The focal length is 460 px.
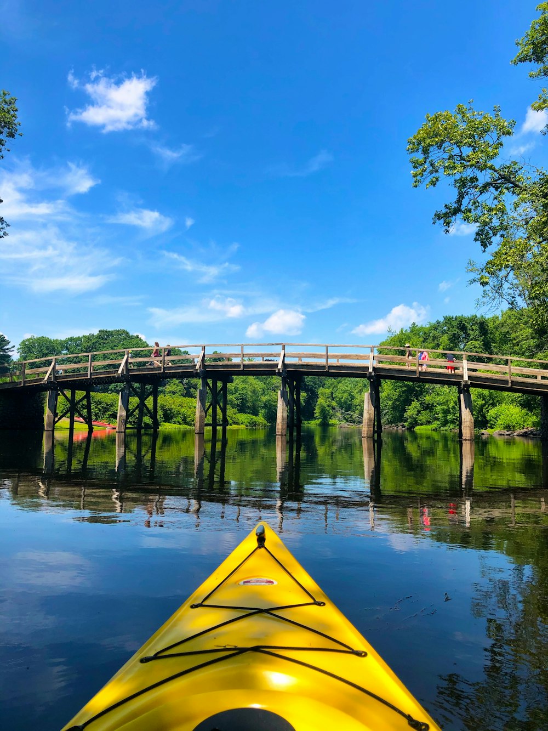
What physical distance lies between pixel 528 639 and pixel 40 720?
3.51m

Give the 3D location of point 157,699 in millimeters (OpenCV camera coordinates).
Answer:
(-526, 1501, 2074)

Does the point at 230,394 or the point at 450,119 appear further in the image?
the point at 230,394

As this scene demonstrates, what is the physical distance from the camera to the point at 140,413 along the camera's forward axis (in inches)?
1192

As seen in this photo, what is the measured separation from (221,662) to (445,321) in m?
64.7

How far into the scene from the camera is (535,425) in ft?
125

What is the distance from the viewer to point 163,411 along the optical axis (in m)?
47.5

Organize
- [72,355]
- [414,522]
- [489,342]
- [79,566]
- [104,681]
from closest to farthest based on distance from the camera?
[104,681] < [79,566] < [414,522] < [72,355] < [489,342]

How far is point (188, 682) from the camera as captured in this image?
2.20 m

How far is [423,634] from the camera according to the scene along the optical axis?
3.75 m

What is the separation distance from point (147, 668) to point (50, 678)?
4.32ft

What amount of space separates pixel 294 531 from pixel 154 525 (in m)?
2.22

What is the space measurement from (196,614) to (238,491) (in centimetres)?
743

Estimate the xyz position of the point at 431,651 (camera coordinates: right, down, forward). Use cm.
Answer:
(118, 215, 346)

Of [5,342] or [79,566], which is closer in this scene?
[79,566]

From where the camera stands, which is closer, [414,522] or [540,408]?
[414,522]

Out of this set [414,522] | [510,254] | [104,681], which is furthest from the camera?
[510,254]

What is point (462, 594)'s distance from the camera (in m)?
4.58

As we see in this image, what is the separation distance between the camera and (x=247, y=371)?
996 inches

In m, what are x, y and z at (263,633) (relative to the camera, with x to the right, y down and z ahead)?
(-0.06, 1.55, 2.67)

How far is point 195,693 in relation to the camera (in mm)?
2127

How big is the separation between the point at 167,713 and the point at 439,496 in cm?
910

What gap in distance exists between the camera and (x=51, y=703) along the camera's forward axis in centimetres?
288
